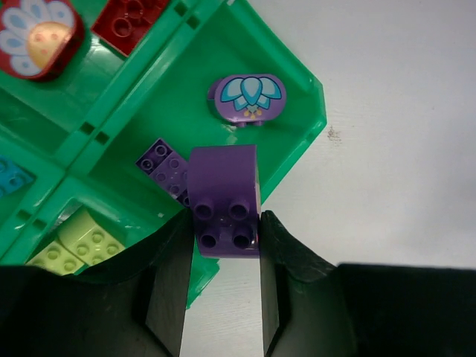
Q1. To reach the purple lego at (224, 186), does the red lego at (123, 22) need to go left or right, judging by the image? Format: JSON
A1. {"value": "right"}

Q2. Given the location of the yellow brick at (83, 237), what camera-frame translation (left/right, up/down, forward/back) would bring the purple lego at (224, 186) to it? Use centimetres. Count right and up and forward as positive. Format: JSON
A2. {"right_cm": -11.7, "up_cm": -4.2, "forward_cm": 10.0}

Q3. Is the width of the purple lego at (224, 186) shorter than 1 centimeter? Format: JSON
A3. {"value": false}

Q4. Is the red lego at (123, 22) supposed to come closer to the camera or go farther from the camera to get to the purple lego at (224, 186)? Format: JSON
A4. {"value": "closer"}

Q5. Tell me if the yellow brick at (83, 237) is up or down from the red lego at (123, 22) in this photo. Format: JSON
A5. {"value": "down"}

